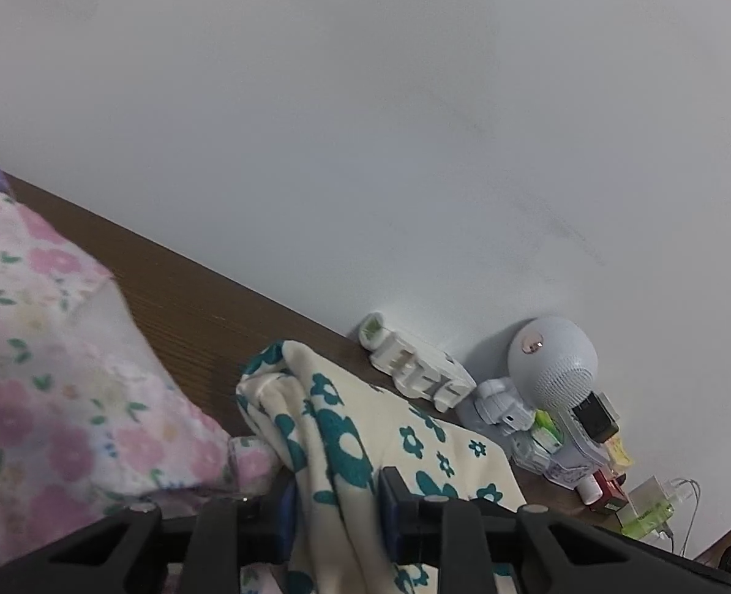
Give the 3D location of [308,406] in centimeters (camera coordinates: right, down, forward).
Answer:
(-1.8, 3.5, 14.3)

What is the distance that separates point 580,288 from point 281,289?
0.27 metres

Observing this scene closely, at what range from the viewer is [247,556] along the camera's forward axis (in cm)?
8.8

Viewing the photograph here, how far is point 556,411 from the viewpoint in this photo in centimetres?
38.1

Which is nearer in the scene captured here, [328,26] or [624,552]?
[624,552]

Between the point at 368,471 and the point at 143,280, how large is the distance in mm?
168

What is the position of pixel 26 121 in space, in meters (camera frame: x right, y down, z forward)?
(-0.195, -0.115, 0.200)

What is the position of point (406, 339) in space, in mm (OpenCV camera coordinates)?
(31, 32, 343)

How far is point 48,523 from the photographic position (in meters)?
0.09

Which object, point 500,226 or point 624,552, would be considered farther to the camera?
point 500,226

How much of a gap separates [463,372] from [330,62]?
0.27 meters

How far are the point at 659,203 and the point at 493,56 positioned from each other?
224mm

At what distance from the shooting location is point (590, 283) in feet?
1.30

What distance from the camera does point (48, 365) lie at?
10.9 centimetres

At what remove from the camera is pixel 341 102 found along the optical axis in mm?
256

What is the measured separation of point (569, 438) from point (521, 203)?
0.889ft

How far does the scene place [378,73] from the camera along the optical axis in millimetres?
250

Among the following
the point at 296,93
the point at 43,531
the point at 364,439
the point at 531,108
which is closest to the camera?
the point at 43,531

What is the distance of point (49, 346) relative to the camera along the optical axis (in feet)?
0.37

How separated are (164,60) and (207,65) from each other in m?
0.02

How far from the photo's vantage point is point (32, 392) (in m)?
0.10

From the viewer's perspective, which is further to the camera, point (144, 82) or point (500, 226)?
point (500, 226)

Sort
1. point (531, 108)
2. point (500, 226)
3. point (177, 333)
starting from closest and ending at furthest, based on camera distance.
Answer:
point (177, 333) → point (531, 108) → point (500, 226)
